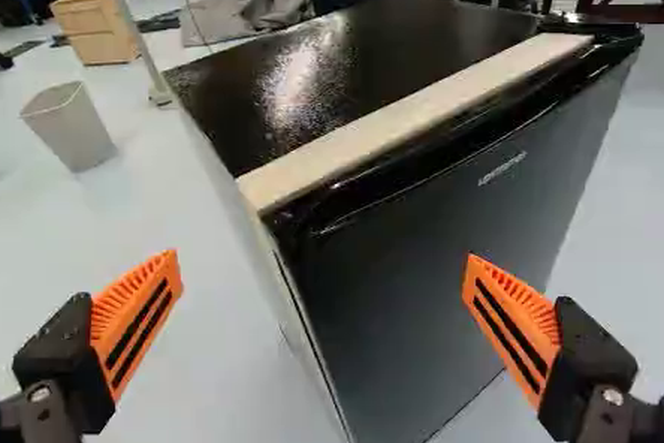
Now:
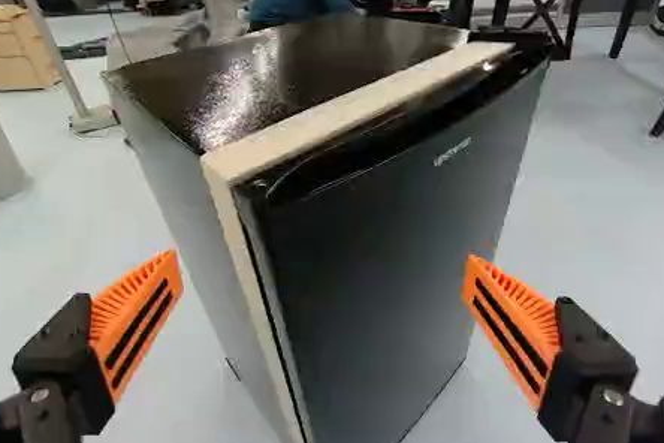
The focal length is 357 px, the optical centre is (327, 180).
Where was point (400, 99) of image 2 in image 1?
[445, 113]
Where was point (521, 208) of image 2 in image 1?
[599, 198]
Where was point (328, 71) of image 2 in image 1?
[373, 73]
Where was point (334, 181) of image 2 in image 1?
[362, 211]
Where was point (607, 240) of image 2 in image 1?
out of view
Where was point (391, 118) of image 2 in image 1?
[430, 139]
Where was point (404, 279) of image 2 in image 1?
[444, 291]
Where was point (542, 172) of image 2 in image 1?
[630, 157]
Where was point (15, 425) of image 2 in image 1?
on the gripper
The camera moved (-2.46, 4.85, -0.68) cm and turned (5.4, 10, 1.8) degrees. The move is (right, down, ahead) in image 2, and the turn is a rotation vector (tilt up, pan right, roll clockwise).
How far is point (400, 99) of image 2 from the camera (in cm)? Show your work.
Same point in image 1: (445, 113)
Lens distortion: small
Without the rotation = (445, 113) rotated by (-5.4, -10, -1.8) degrees = (376, 147)
Disparity in y = 147 − 99 = 48 px
Pixels from centre = 147 − 180 = -33 px
Depth = (focal length × move down − pixels from centre × move ahead) ÷ disparity = (357 × 4.85 − (-33) × (-0.68)) ÷ 48 = (1731.45 − 22.44) ÷ 48 = 1709.01 ÷ 48 = 35.6 cm
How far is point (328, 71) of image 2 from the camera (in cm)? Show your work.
Same point in image 1: (373, 73)
Lens distortion: small
Without the rotation = (373, 73) rotated by (-5.4, -10, -1.8) degrees = (307, 109)
Disparity in y = 109 − 71 = 38 px
Pixels from centre = 109 − 180 = -71 px
Depth = (focal length × move down − pixels from centre × move ahead) ÷ disparity = (357 × 4.85 − (-71) × (-0.68)) ÷ 38 = (1731.45 − 48.28) ÷ 38 = 1683.17 ÷ 38 = 44.3 cm
